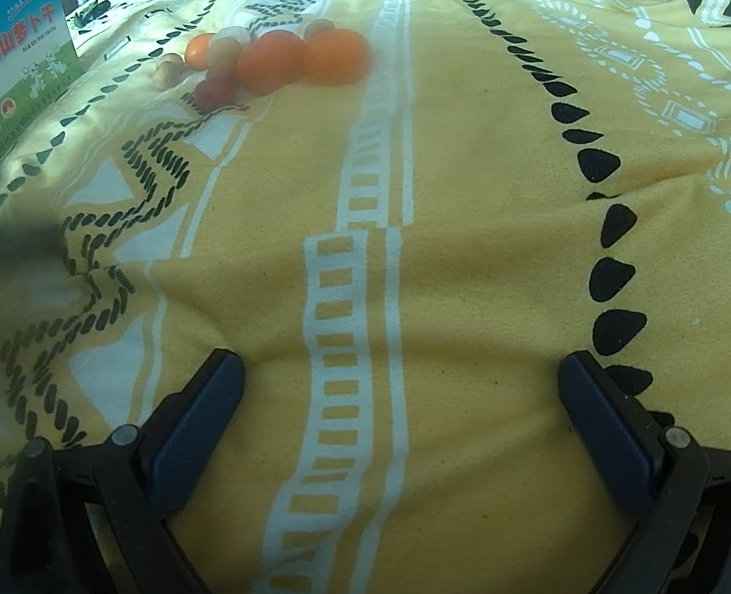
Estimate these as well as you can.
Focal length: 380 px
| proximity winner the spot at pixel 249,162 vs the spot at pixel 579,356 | the spot at pixel 579,356 |
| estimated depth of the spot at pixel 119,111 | 7.6 inches |
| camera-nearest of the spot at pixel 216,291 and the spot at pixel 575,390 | the spot at pixel 575,390 |
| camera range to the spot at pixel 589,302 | 4.0 inches |
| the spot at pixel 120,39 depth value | 11.9 inches |
